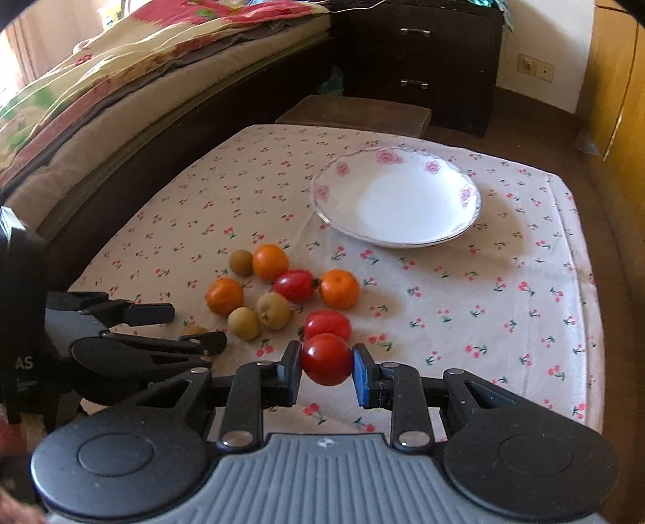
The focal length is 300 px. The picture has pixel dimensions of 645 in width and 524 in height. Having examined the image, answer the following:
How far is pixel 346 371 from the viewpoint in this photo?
0.424 feet

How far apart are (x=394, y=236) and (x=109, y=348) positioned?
0.263 meters

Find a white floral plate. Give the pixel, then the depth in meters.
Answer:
(397, 199), 0.334 meters

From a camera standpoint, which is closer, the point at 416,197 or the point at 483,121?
the point at 416,197

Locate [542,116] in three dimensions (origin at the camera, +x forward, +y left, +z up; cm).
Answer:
(94.0, -98.3, 74.3)

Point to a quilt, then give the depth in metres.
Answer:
(120, 81), 0.314 metres

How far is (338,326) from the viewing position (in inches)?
8.77

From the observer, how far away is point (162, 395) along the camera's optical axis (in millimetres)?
73

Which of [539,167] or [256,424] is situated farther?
[539,167]

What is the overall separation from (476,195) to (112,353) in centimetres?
34.7

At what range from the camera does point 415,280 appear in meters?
0.267

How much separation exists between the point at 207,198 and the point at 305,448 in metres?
0.385

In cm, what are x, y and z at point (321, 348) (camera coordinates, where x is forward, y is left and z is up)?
(13.1, 0.1, -3.0)

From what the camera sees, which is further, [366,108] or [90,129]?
[366,108]

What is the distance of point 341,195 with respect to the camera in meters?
0.340

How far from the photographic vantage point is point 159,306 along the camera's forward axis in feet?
0.771

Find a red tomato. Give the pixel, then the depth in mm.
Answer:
[325,358], 129 mm

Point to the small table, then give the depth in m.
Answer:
(524, 322), 0.226 m

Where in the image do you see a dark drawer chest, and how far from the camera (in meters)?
[419, 56], 0.750 meters

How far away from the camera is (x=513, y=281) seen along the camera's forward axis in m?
0.254

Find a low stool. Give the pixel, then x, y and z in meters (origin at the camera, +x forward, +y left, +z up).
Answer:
[355,115], at (0.508, -0.057, 0.313)

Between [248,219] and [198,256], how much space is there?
74 mm

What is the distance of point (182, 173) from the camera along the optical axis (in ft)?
1.395
